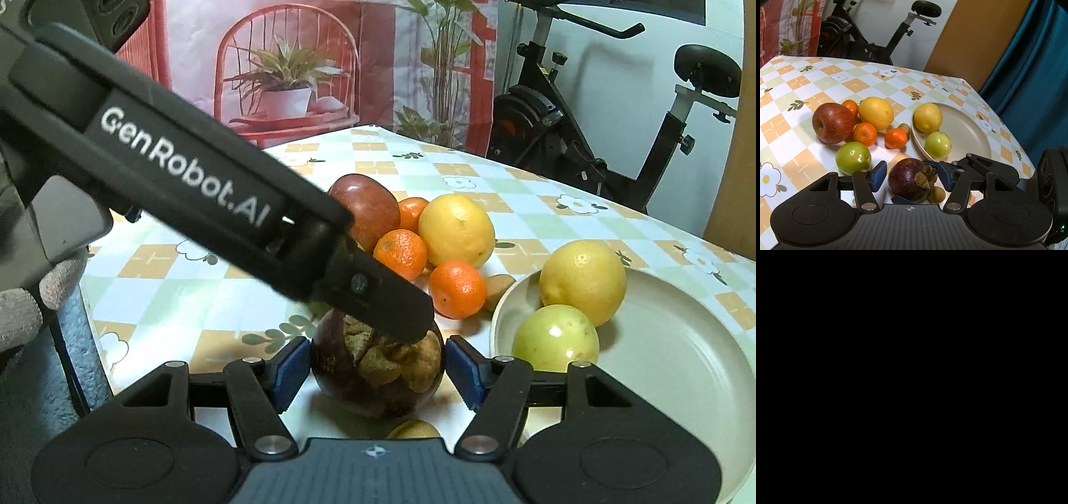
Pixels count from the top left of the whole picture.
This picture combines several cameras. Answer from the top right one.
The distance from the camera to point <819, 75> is 30.4 centimetres.
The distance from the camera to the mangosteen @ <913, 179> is 14.4 centimetres.
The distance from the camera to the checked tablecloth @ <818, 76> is 29.9 centimetres.
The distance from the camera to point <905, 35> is 106.5 centimetres.
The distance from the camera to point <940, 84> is 50.9 centimetres.
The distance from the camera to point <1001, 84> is 62.0 centimetres.
